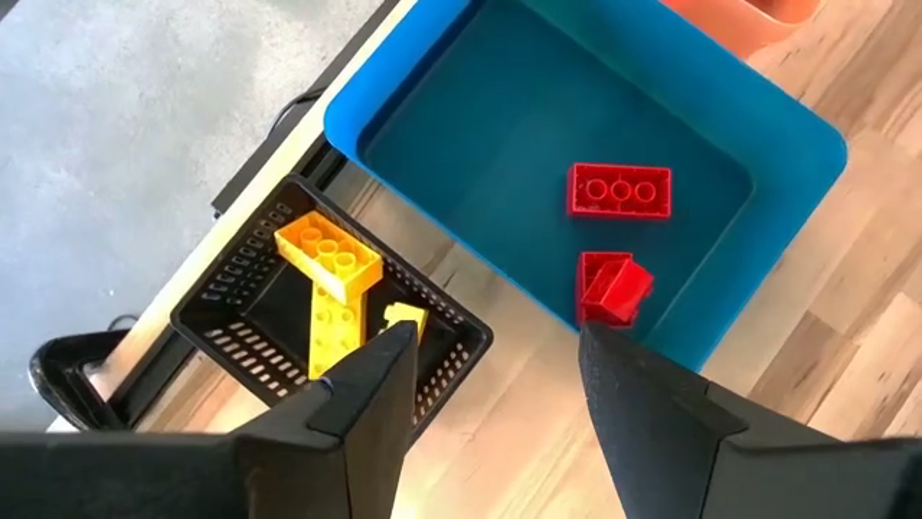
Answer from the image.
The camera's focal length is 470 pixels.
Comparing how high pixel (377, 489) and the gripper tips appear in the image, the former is lower.
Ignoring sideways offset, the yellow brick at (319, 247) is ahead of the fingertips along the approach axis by 180 millimeters.
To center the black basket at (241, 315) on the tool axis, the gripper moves 161 millimeters left and 84 millimeters down.
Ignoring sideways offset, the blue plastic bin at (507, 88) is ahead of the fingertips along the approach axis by 260 millimeters.
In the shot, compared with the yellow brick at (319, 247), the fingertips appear lower.
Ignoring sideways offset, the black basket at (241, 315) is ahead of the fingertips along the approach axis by 186 millimeters.
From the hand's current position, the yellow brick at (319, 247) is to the left.
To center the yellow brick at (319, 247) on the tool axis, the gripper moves 101 millimeters left and 34 millimeters down.
